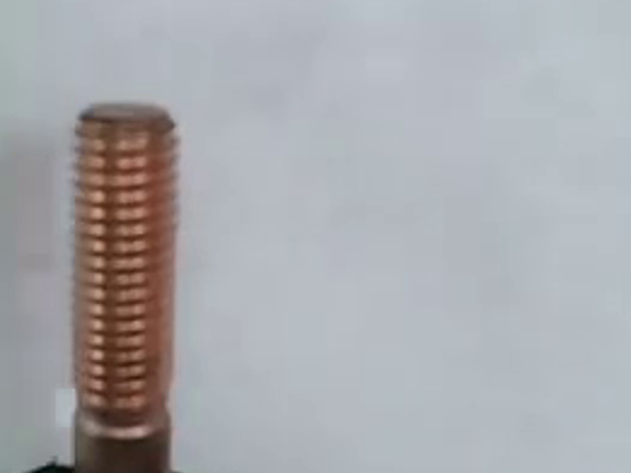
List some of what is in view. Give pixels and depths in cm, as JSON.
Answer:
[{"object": "copper-coloured bolt", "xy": [126, 305], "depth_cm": 11.2}]

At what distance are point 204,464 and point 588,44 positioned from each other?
0.230 ft

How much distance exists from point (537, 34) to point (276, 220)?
0.04 m

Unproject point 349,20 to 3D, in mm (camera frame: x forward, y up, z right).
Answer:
(130, 25, 4)

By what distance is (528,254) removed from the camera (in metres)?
0.14

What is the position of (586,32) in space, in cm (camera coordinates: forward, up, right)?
(13.8, 2.4, 3.1)

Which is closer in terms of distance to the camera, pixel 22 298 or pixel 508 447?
pixel 22 298

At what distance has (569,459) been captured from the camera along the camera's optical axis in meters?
0.15

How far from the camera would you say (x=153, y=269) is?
11.3 centimetres

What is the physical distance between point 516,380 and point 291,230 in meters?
0.04

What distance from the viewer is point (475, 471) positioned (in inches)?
6.00

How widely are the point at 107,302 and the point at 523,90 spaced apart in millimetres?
58

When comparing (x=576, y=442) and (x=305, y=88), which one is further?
(x=576, y=442)

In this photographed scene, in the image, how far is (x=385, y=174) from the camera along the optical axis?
13.7cm

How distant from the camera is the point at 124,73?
0.408ft

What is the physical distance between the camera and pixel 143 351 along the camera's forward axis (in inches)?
4.50

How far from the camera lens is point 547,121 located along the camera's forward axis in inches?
5.51

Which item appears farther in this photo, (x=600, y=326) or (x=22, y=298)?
(x=600, y=326)
